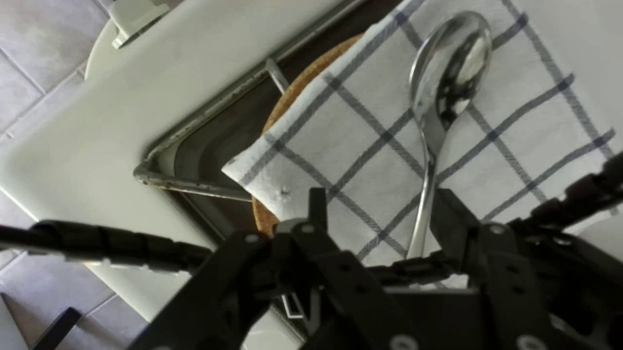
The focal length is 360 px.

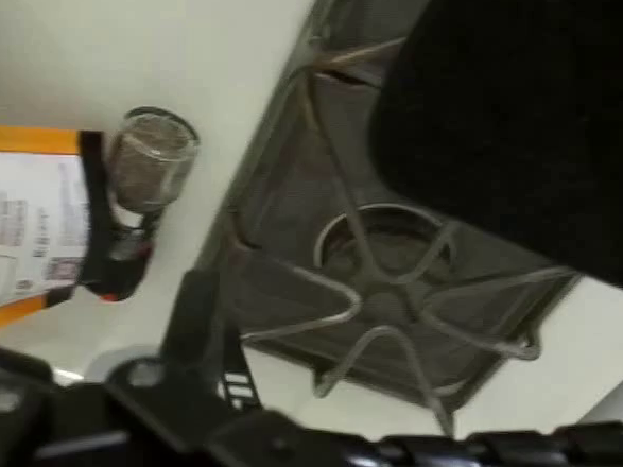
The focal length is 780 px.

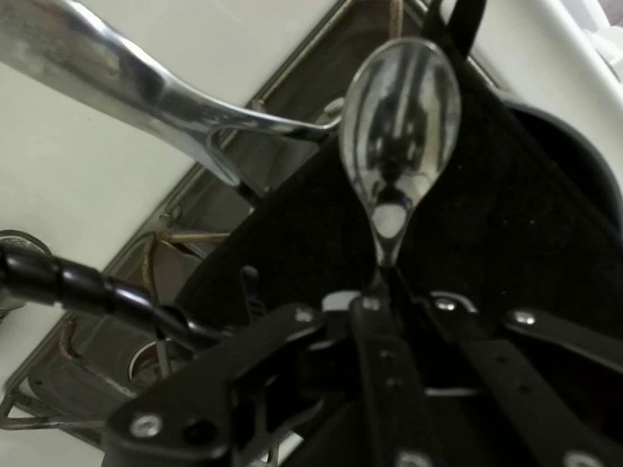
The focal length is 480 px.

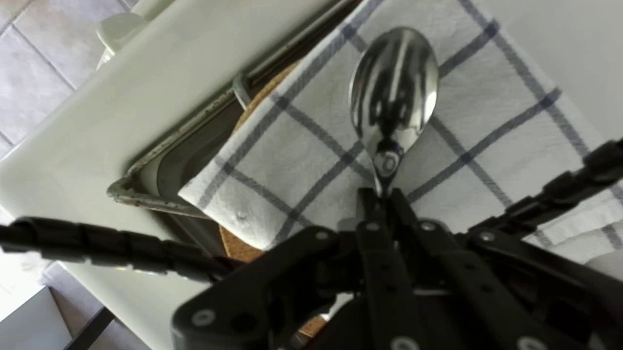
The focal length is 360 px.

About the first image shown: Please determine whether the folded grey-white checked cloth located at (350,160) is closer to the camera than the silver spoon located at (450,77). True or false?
false
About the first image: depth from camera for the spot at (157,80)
0.216 m
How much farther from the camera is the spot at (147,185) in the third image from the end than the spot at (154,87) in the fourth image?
0.199 m
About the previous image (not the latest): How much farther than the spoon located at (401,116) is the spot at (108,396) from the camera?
0.247 m
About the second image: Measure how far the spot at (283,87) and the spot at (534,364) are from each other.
0.252 m
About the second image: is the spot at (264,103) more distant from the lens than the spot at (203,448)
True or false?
true
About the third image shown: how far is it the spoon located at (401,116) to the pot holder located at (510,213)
0.100 m
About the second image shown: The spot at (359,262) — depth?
0.474 m
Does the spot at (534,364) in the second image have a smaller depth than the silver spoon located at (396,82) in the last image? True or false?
false
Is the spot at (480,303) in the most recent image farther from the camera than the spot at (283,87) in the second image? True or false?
false
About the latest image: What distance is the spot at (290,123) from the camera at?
0.154 m
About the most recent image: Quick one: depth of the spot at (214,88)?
0.215 m
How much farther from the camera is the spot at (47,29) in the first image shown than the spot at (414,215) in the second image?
0.569 m
